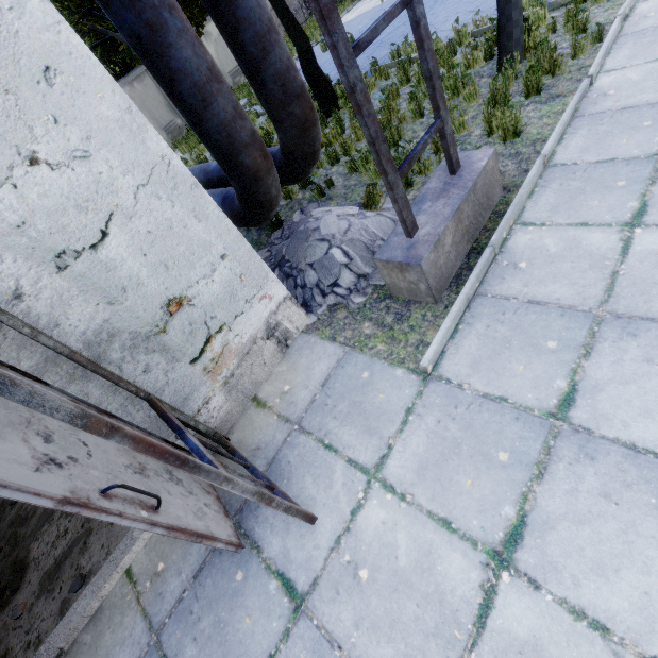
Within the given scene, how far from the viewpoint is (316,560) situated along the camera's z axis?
2.60 metres

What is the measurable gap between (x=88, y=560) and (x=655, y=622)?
15.0 feet

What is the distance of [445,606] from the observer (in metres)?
2.09

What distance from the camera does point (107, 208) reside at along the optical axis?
8.56 feet

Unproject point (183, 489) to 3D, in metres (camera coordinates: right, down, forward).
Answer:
(-1.21, 1.33, 2.85)

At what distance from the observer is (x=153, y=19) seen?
9.49 feet

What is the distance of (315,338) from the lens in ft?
13.4

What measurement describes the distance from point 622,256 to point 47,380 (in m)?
4.75

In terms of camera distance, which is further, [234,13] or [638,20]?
[638,20]

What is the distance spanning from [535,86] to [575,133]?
1419 mm

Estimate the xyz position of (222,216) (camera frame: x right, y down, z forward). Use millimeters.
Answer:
(-1017, -1080, 3249)

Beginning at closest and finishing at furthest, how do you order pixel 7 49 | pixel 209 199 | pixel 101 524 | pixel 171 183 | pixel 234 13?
pixel 7 49
pixel 171 183
pixel 209 199
pixel 234 13
pixel 101 524

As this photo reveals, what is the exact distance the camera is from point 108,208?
261cm

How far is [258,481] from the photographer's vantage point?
107 inches

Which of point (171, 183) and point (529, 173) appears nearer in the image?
point (171, 183)

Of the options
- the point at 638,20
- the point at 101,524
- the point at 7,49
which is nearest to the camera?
the point at 7,49

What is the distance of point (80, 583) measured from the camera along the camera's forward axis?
11.1 ft

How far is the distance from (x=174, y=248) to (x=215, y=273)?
440 millimetres

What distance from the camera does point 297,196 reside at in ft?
22.6

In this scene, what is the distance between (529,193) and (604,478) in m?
3.04

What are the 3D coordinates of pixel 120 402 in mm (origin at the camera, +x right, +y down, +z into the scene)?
(-1823, 640, 2993)

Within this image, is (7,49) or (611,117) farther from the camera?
(611,117)

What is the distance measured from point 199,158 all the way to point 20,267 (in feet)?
41.1
